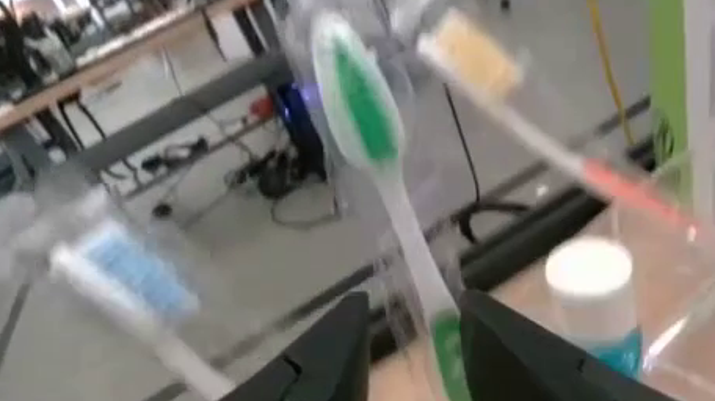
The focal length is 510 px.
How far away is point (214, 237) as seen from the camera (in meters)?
2.37

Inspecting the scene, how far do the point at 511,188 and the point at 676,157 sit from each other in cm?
159.5

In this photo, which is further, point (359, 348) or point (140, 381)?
point (140, 381)

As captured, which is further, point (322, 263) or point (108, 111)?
point (108, 111)

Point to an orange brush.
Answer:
(548, 143)

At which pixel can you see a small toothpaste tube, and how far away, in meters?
[595,285], 0.132 meters

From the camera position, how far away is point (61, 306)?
2.38 m

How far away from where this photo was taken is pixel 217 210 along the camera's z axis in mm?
2571

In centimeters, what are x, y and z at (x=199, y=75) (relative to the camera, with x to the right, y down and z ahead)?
(-81.7, -64.4, 266.4)

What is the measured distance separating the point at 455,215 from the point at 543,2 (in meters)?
2.06

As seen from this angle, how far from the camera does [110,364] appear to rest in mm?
1857

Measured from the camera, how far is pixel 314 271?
1834 mm

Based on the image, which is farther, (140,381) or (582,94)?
(582,94)

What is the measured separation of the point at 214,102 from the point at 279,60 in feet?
1.18

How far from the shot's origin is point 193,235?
8.025 feet

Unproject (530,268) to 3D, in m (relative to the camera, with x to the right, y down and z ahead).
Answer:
(0.094, 0.037, 0.273)

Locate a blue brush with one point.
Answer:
[127, 268]

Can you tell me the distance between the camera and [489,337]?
0.276 ft

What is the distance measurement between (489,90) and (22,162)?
271.9 cm

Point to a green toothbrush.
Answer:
(377, 138)

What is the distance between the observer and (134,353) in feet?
6.12
